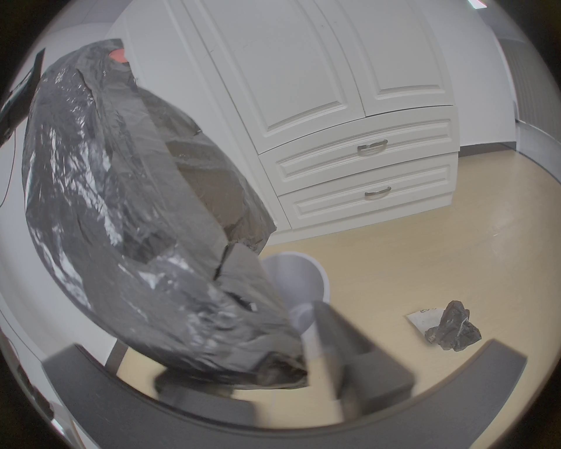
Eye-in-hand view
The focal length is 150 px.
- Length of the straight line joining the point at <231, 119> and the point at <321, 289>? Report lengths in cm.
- Between the point at <231, 119> and the point at <321, 289>, the distance is 60.4 cm.
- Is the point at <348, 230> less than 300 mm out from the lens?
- Nope
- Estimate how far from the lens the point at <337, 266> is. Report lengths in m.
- The camera is separated from the point at <337, 266> by 0.548 m.
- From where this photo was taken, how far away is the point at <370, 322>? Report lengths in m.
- Measured from the camera, the point at <370, 322> is 0.338 m away.
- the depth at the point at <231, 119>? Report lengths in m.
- Seen from the camera, the point at <231, 119> lies at a depth of 0.466 m.
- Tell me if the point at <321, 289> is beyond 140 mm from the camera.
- Yep
